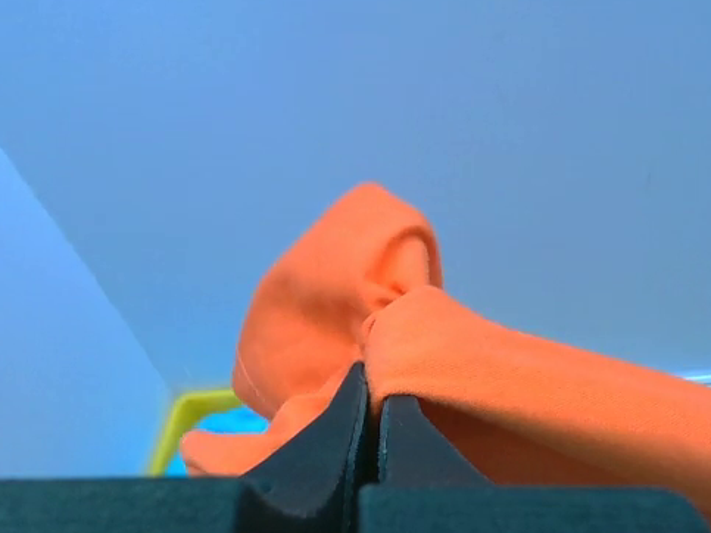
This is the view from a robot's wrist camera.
Which one is more distant from the lens: the spot at pixel (520,309) or the spot at pixel (177,136)? Use a full sentence.

Of the spot at pixel (520,309) and the spot at pixel (177,136), the more distant from the viewpoint is the spot at pixel (520,309).

Tell me how far into the scene the spot at pixel (527,217) sits, measured from the camera. I need it in millimeters. Use a full sentence.

By my estimate, the spot at pixel (527,217) is 631 mm from the camera.

Tell me if the spot at pixel (8,258) is beyond 300 mm from the camera. Return a boolean.

true

what is distance of the spot at pixel (482,18) to the camera
I need it in millimeters. Use a full sentence.

The camera depth at the spot at pixel (482,18) is 510 mm.

Is the distance from the camera to the spot at pixel (192,127) smaller than the distance from the camera to the spot at pixel (623,55)? Return a boolean.

false

If you measured straight from the spot at pixel (8,258) to the spot at pixel (527,217) with a ruler, what would you get? I need it in millimeters. Use a full sentence.

The direct distance between the spot at pixel (8,258) and the spot at pixel (527,217) works out to 541 mm.

